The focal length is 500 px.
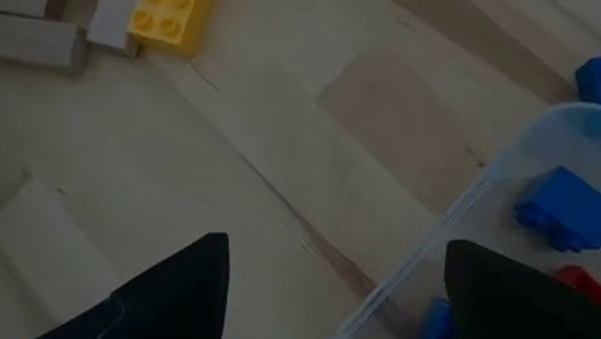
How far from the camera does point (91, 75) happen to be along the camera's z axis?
0.28 metres

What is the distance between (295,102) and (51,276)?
162 millimetres

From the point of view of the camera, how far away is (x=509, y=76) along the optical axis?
250mm

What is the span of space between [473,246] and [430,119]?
0.517 feet

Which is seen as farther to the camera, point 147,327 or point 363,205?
point 363,205

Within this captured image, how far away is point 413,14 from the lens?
262 mm

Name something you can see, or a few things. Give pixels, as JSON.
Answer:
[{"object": "clear bin", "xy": [524, 180]}]

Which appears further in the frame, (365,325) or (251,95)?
(251,95)

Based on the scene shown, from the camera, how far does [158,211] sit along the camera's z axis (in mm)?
267

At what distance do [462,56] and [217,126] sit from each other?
132mm

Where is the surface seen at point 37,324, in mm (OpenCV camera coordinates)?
(-142, 83, 267)

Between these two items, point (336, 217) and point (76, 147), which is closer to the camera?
point (336, 217)

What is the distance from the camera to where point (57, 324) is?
0.27 metres

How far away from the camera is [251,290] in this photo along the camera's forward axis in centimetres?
25.4

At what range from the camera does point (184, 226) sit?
26.3 centimetres

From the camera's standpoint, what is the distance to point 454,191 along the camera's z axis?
0.25 metres

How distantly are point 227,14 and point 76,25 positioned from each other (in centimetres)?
8.3

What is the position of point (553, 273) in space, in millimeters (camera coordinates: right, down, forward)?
(118, 48, 234)
